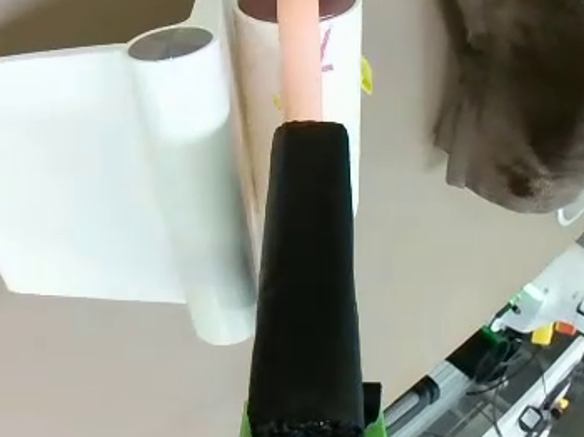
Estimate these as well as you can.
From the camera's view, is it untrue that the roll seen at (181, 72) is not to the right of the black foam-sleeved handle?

no

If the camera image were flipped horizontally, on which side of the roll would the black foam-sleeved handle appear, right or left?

left

